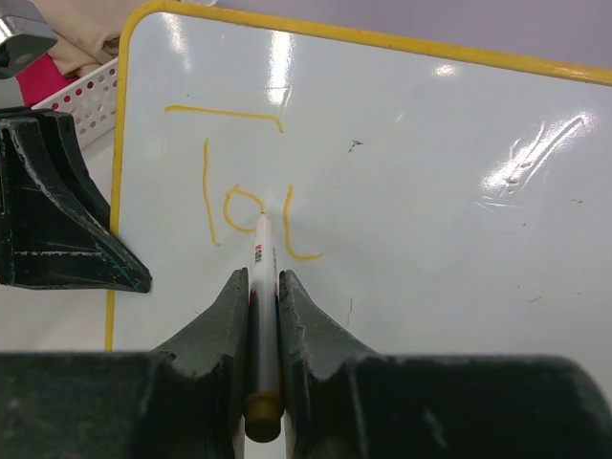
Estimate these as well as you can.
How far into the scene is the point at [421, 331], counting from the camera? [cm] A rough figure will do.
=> 21
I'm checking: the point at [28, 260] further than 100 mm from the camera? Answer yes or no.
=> yes
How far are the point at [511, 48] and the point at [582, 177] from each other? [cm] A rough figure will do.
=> 39
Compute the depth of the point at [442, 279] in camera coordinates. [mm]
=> 198
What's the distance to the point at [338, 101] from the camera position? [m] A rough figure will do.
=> 0.19
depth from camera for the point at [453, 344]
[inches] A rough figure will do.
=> 8
